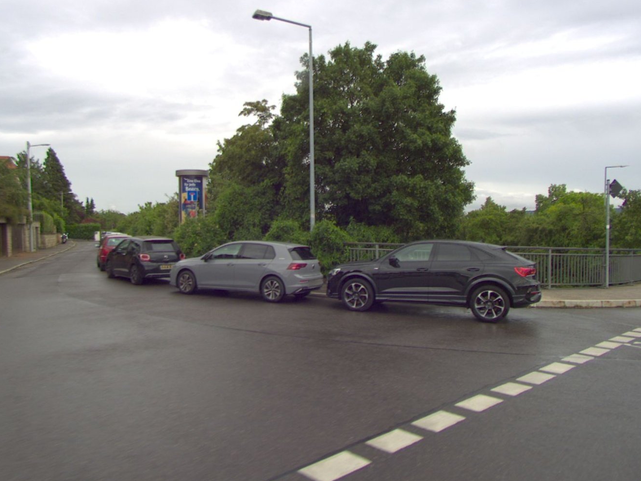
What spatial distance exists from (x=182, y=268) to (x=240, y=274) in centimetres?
202

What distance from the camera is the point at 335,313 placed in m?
9.98

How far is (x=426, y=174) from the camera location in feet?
65.3

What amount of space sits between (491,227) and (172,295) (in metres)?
45.8

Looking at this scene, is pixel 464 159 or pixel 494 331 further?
pixel 464 159

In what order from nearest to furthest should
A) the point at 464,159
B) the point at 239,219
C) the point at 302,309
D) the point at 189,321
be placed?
the point at 189,321 → the point at 302,309 → the point at 464,159 → the point at 239,219

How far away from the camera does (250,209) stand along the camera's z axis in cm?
1921

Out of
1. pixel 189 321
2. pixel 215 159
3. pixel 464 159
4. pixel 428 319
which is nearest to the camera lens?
pixel 189 321

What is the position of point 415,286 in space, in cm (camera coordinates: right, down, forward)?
(194, 91, 1026)

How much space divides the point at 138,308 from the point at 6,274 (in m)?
12.0

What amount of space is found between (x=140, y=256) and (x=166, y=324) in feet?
22.4

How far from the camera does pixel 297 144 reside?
16.8 metres

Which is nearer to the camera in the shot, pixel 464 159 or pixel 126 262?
pixel 126 262

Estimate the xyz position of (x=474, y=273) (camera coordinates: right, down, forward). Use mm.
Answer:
(2996, 624, 9812)

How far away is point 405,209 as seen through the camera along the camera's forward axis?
635 inches

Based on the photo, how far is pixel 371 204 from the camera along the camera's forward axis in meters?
17.0

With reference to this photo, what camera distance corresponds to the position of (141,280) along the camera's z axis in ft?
50.3

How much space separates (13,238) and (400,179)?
28.9 meters

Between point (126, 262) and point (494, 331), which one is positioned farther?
point (126, 262)

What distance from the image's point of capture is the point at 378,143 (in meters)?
16.9

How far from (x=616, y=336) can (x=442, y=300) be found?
292 cm

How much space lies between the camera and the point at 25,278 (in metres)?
16.2

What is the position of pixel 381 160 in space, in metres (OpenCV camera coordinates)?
(2.08, -2.65, 16.92)
